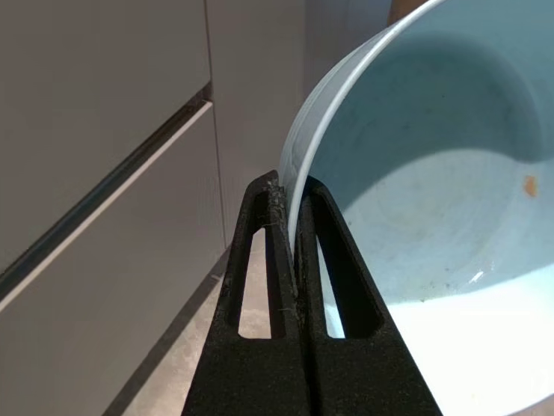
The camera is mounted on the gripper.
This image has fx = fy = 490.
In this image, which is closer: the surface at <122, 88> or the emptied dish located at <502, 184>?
The emptied dish located at <502, 184>

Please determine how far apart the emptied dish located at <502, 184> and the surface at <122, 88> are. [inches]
14.3 inches

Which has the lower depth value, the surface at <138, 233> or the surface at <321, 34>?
The surface at <138, 233>

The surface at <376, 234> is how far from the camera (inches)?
8.5 inches

